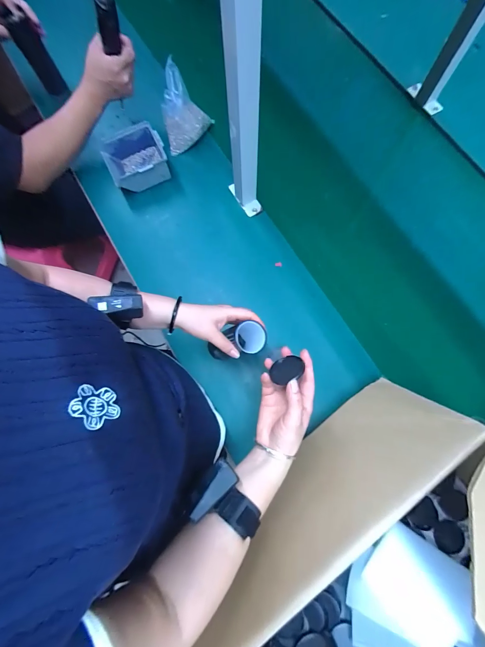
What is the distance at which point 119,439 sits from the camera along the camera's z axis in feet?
0.751

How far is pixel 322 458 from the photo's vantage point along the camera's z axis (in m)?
0.459

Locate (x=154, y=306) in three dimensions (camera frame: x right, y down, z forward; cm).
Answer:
(-13.7, -2.6, 44.7)

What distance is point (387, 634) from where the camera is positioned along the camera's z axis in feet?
1.455

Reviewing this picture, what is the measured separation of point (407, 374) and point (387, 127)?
0.805 m

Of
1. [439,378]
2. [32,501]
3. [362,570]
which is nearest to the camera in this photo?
[32,501]

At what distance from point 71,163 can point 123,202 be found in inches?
7.06

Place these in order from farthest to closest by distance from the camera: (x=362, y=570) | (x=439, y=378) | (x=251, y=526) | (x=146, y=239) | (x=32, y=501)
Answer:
1. (x=146, y=239)
2. (x=439, y=378)
3. (x=362, y=570)
4. (x=251, y=526)
5. (x=32, y=501)

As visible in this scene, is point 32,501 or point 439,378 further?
point 439,378

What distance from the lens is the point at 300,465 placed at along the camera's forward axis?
1.541ft

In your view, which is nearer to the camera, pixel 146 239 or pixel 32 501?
pixel 32 501

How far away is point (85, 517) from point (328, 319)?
0.548m

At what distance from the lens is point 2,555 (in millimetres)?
152

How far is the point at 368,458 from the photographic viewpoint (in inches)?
16.40

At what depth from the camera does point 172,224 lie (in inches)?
27.66

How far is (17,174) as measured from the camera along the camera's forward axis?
659mm

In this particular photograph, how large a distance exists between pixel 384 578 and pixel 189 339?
21.03 inches

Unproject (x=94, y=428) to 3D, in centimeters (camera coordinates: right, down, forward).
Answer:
(-11.3, 8.0, 22.1)

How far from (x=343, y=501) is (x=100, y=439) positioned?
0.336 metres

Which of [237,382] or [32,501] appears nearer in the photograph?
[32,501]

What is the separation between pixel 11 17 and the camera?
26.02 inches

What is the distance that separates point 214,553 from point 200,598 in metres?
0.039

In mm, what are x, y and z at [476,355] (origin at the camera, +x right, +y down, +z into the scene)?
(451, 62, 558)
